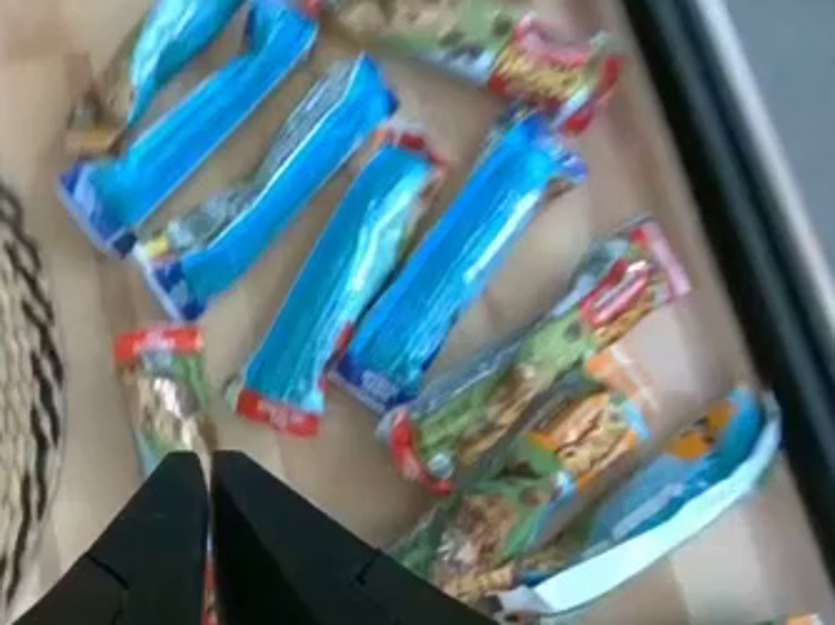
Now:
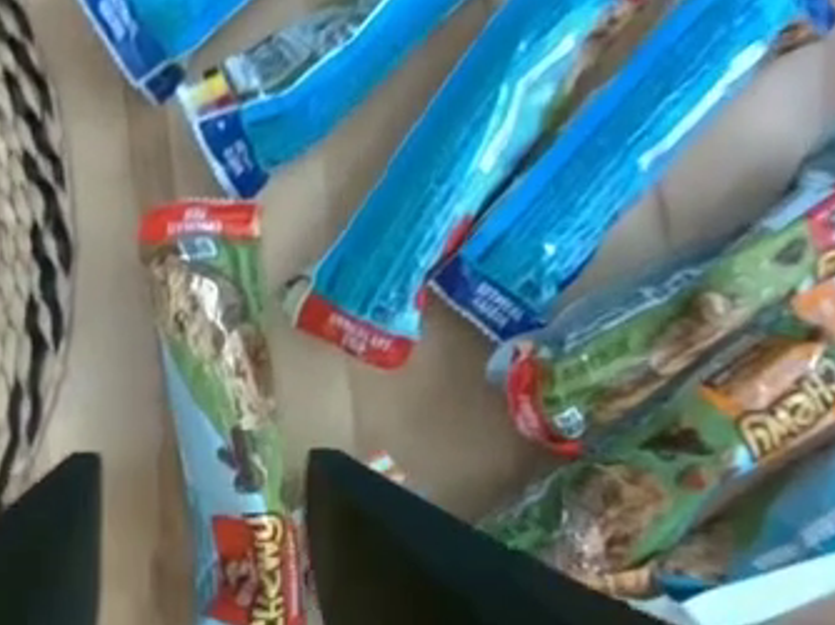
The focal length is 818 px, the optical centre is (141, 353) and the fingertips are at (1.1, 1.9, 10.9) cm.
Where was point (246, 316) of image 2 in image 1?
[197, 407]
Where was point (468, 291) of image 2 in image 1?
[358, 377]
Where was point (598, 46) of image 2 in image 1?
[427, 200]
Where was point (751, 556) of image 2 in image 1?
[581, 551]
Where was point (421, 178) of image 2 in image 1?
[313, 298]
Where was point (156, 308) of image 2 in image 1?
[129, 408]
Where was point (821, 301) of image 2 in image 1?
[603, 364]
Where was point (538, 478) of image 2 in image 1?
[425, 511]
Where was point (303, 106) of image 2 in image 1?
[225, 253]
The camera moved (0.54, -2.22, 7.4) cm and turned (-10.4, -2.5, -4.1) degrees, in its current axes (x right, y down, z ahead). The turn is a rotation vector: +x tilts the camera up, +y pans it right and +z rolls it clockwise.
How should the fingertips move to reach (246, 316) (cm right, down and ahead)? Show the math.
In image 1: (197, 407)
Lens distortion: small
Corrected for the turn = (197, 407) rotated by (10.4, 2.5, 4.1) degrees = (235, 263)
Disparity in y = 263 - 316 = -53 px
Pixels from centre = 263 - 353 = -90 px
Depth = (focal length · move down - pixels from centre · move ahead) / disparity = (818 · (-2.22) - (-90) · 7.4) / (-53) = (-1815.96 - (-666)) / (-53) = -1149.96 / (-53) = 21.7 cm
Right of the camera = (x - centre x) · depth / focal length = (246 - 141) · 21.7 / 818 = 2.8 cm
Down from the camera = (y - centre y) · depth / focal length = (316 - 353) · 21.7 / 818 = -1.0 cm
From the fingertips = (right, down, depth) - fingertips = (2.8, -1.0, 21.7) - (1.1, 1.9, 10.9) = (1.7, -2.9, 10.8) cm
Would the fingertips close on that exact spot? no
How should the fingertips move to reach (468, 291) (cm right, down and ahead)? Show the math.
In image 1: (358, 377)
Lens distortion: small
Corrected for the turn = (358, 377) rotated by (10.4, 2.5, 4.1) degrees = (402, 244)
Disparity in x = 402 - 468 = -66 px
Pixels from centre = 402 - 141 = 261 px
Depth = (focal length · move right - pixels from centre · move ahead) / disparity = (818 · 0.54 - 261 · 7.4) / (-66) = (441.72 - 1931.4) / (-66) = -1489.68 / (-66) = 22.6 cm
Right of the camera = (x - centre x) · depth / focal length = (468 - 141) · 22.6 / 818 = 9.0 cm
Down from the camera = (y - centre y) · depth / focal length = (291 - 353) · 22.6 / 818 = -1.7 cm
From the fingertips = (right, down, depth) - fingertips = (9.0, -1.7, 22.6) - (1.1, 1.9, 10.9) = (7.9, -3.6, 11.7) cm
Would the fingertips close on that exact spot? no
